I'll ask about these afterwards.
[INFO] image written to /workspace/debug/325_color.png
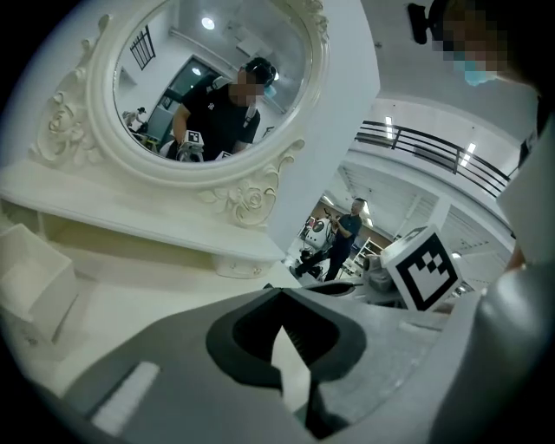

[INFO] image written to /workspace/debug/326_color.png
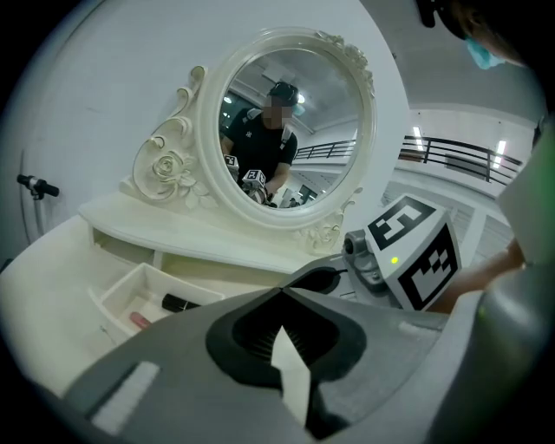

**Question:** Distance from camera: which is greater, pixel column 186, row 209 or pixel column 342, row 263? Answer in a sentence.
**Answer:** Between pixel column 186, row 209 and pixel column 342, row 263, the object deeper in the scene is pixel column 186, row 209.

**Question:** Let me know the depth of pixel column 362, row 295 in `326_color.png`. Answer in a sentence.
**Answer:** Pixel column 362, row 295 in `326_color.png` lies at roughly 9.0 cm from the camera.

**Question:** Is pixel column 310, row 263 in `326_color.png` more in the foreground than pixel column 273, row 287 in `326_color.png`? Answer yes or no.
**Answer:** Yes

